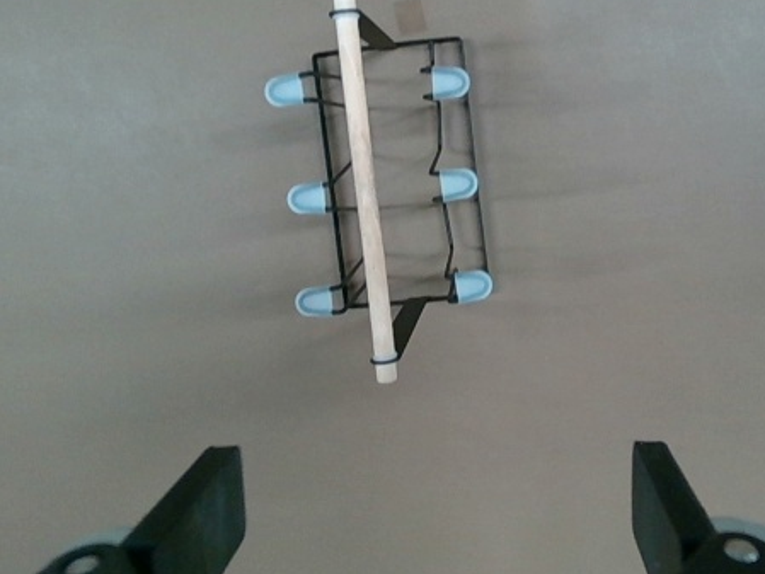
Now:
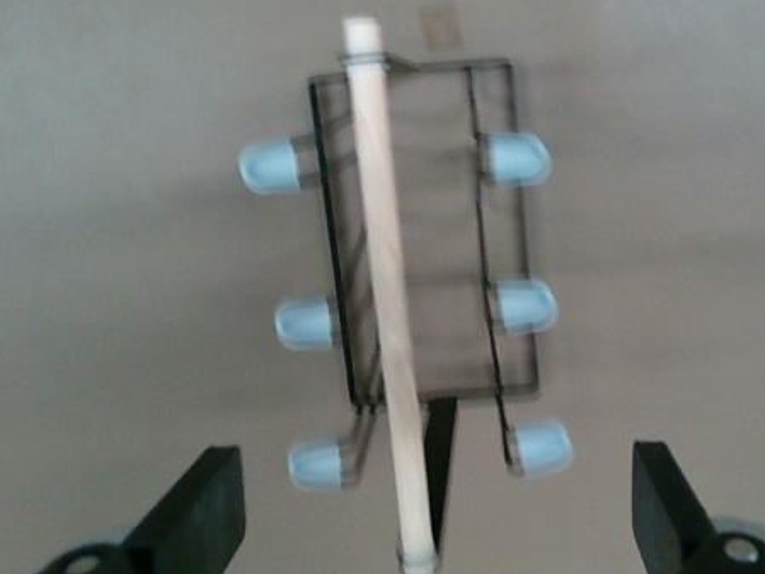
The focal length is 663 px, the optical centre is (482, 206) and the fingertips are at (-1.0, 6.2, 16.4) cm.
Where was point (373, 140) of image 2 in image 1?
[350, 58]
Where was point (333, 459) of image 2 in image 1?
[326, 297]
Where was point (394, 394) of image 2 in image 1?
[366, 237]
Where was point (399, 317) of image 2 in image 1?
[368, 181]
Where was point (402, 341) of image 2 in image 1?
[371, 198]
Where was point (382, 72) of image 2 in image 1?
[357, 21]
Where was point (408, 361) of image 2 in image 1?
[374, 212]
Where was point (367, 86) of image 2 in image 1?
[347, 31]
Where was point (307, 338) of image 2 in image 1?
[309, 209]
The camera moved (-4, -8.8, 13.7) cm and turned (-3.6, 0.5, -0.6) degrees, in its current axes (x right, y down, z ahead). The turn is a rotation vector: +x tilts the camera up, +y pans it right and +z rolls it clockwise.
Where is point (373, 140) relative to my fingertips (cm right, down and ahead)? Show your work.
Same point in image 1: (350, 58)
Lens distortion: small
Without the rotation = (350, 58) rotated by (3.6, -0.5, 0.6) degrees = (344, 12)
Parallax in y = 12 - 140 = -128 px
Pixels from centre = 12 - 206 = -194 px
Depth = (focal length * move down - pixels from centre * move ahead) / parallax = (663 * (-8.8) - (-194) * 13.7) / (-128) = (-5834.4 - (-2657.8)) / (-128) = -3176.6 / (-128) = 24.8 cm
Right of the camera = (x - centre x) * depth / focal length = (373 - 482) * 24.8 / 663 = -4.1 cm
Down from the camera = (y - centre y) * depth / focal length = (140 - 206) * 24.8 / 663 = -2.5 cm
Offset = (right, down, depth) - fingertips = (-4.1, -2.5, 24.8) - (-1.0, 6.2, 16.4) = (-3.1, -8.7, 8.4) cm
If I closed now, would that point be between the fingertips? no
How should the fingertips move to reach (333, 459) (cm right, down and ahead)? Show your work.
Same point in image 1: (326, 297)
Lens distortion: small
Without the rotation = (326, 297) rotated by (3.6, -0.5, 0.6) degrees = (320, 253)
Parallax in y = 253 - 459 = -206 px
Pixels from centre = 253 - 206 = 47 px
Depth = (focal length * move down - pixels from centre * move ahead) / parallax = (663 * (-8.8) - 47 * 13.7) / (-206) = (-5834.4 - 643.9) / (-206) = -6478.3 / (-206) = 31.4 cm
Right of the camera = (x - centre x) * depth / focal length = (333 - 482) * 31.4 / 663 = -7.1 cm
Down from the camera = (y - centre y) * depth / focal length = (459 - 206) * 31.4 / 663 = 12.0 cm
Offset = (right, down, depth) - fingertips = (-7.1, 12.0, 31.4) - (-1.0, 6.2, 16.4) = (-6.1, 5.8, 15.0) cm
If I closed now, would that point be between the fingertips? no
